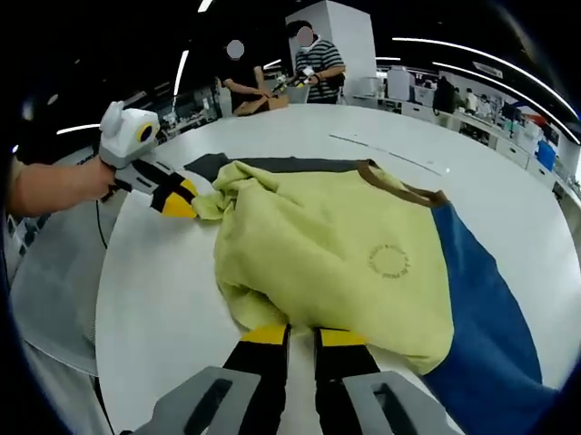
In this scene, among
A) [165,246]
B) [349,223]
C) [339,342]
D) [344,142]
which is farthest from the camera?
[344,142]

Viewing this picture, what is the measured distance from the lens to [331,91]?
4.180ft

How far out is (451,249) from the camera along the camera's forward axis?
0.447 ft

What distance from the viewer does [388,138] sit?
1.293 feet

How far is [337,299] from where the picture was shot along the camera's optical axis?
96 mm

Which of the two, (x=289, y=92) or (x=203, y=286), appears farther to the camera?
(x=289, y=92)

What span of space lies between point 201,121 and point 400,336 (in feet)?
20.070

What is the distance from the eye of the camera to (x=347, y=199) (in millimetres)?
202

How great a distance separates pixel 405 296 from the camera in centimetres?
10.9

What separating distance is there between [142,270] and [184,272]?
0.256 ft

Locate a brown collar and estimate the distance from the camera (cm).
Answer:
[400,186], 21.4 cm

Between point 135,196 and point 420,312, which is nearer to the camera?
point 420,312

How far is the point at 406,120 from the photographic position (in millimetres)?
583

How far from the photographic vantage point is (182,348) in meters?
0.107

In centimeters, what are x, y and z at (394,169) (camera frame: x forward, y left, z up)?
(27.0, -15.8, 10.3)

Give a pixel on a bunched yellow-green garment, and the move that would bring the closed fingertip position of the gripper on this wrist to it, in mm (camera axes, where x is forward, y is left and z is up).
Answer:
[337, 245], offset (22, -21, 46)

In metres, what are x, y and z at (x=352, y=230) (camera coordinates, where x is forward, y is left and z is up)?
(0.167, -0.050, 0.002)

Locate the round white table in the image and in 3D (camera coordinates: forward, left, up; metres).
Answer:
[163, 299], at (0.142, 0.125, -0.063)

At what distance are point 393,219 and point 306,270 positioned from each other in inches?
4.72

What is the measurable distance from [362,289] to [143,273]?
0.755ft
